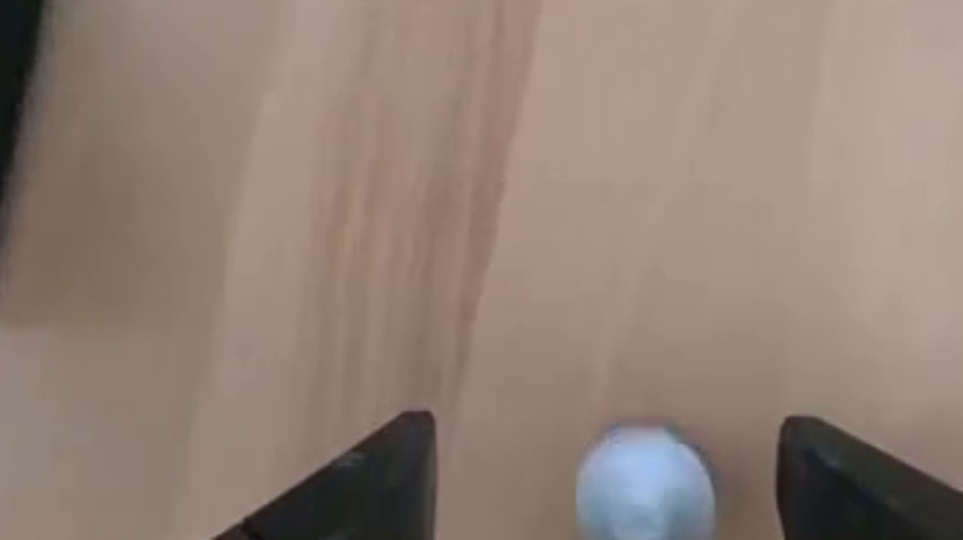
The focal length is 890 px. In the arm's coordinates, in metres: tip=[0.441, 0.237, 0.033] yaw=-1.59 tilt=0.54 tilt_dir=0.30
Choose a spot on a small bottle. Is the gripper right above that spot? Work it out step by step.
Small bottle: pixel (646, 489)
Spot straight below the gripper: (631, 475)
Gap right in the image ~ 0.002 m
Gap up in the image ~ -0.001 m
Image right, in the arm's axes = (cos(yaw), sin(yaw)) = (cos(-1.59), sin(-1.59)) = (-0.019, -1.000)
Image up, in the arm's axes = (-sin(yaw), cos(yaw)) = (1.000, -0.019)
Move = gap right * image right + gap up * image up = 0.002 * (-0.019, -1.000) + (-0.001) * (1.000, -0.019) = (-0.001, -0.002) m
Goal = tip + move = (0.441, 0.237) + (-0.001, -0.002) = (0.440, 0.235) m
Length of the move = sqrt((-0.001)**2 + (-0.002)**2) = 0.002 m
Lined up (within 0.02 m)? 0.002 < 0.02, so yes
